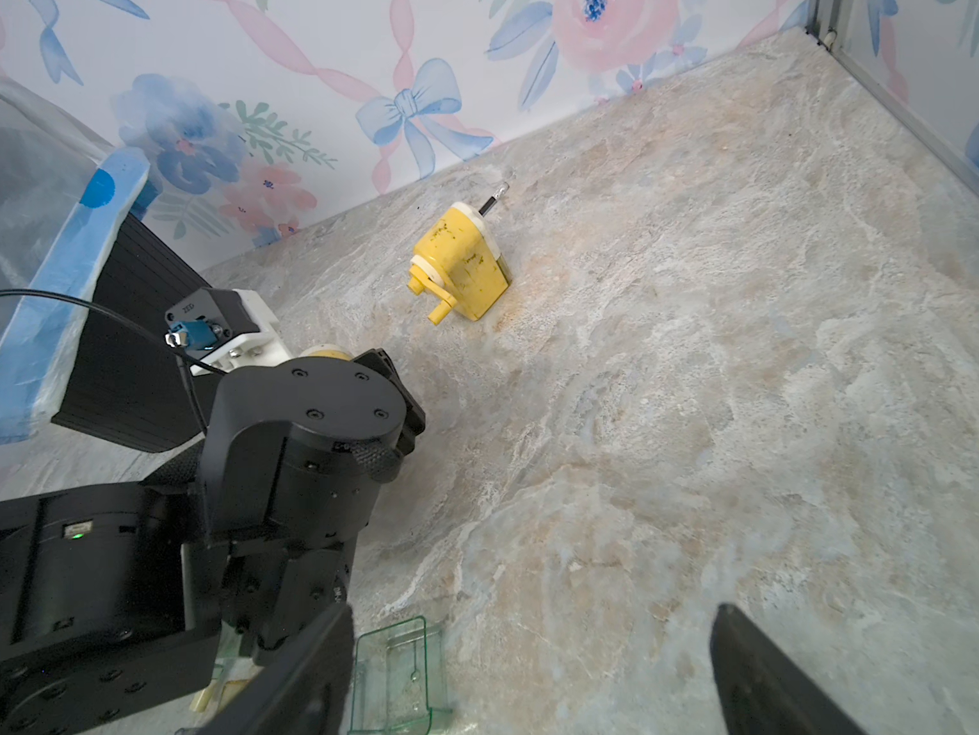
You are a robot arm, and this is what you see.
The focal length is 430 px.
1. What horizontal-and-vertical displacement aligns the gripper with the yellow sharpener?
7.5 centimetres left and 1.1 centimetres up
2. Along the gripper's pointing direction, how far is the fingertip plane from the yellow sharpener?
about 31.8 centimetres
